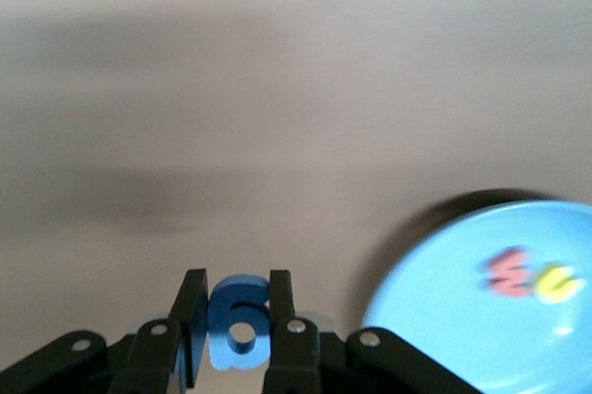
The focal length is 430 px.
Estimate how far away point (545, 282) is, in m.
0.284
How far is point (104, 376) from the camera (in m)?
0.105
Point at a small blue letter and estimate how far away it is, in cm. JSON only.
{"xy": [238, 319], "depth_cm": 14.9}
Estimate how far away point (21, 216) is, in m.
0.278
